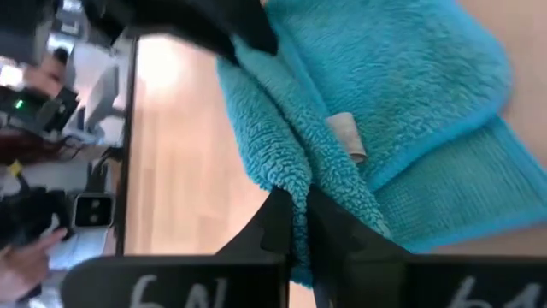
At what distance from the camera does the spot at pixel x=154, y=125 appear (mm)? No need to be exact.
about 332 mm
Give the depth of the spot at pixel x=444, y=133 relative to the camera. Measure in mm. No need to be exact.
about 104 mm
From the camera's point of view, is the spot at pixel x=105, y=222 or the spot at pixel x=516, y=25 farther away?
the spot at pixel x=105, y=222
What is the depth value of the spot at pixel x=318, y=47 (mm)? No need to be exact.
about 146 mm
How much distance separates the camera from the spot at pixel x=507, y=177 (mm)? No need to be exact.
about 92 mm
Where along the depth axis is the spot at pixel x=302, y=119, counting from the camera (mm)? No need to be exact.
about 118 mm
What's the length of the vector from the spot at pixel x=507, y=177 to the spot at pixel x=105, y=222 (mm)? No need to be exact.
about 421 mm
